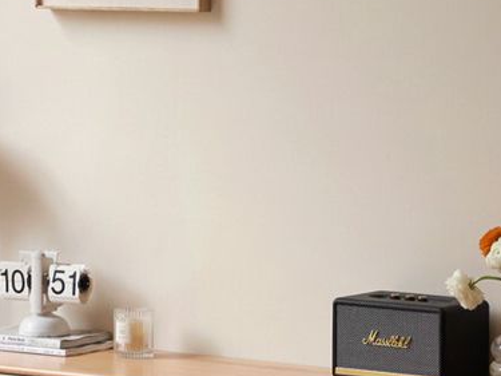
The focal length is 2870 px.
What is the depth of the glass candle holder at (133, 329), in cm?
613.4
